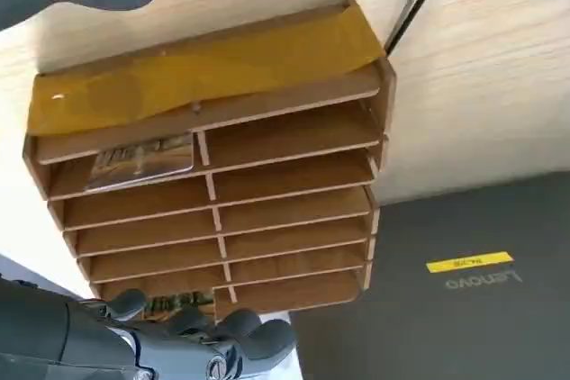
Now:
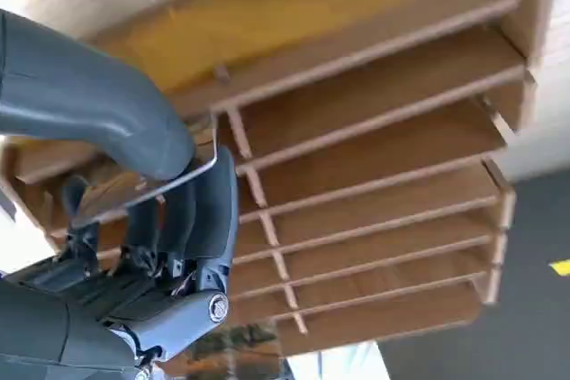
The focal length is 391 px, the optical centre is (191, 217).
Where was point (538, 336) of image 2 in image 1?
[408, 315]
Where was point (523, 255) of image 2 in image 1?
[409, 255]
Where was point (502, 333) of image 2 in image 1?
[384, 313]
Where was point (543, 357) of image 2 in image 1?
[409, 331]
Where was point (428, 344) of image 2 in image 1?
[328, 319]
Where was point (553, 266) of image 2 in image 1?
[428, 264]
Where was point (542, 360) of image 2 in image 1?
[408, 333]
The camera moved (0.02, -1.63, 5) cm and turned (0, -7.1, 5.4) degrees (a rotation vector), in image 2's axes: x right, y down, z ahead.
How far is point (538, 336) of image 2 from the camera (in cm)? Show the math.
Same point in image 1: (408, 315)
Lens distortion: small
With the camera's turn undone = (408, 315) rotated by (0, 7.1, -5.4) degrees = (486, 298)
Disparity in x = 486 − 538 = -52 px
Pixels from centre = 486 − 191 = 295 px
Depth = (focal length × move right − pixels from centre × move ahead) / disparity = (391 × 0.02 − 295 × 5) / (-52) = (7.82 − 1475) / (-52) = -1467.18 / (-52) = 28.2 cm
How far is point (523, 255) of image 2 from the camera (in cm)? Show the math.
Same point in image 1: (409, 255)
Lens distortion: small
With the camera's turn undone = (409, 255) rotated by (0, 7.1, -5.4) degrees = (480, 233)
Disparity in x = 480 − 523 = -43 px
Pixels from centre = 480 − 191 = 289 px
Depth = (focal length × move right − pixels from centre × move ahead) / disparity = (391 × 0.02 − 289 × 5) / (-43) = (7.82 − 1445) / (-43) = -1437.18 / (-43) = 33.4 cm
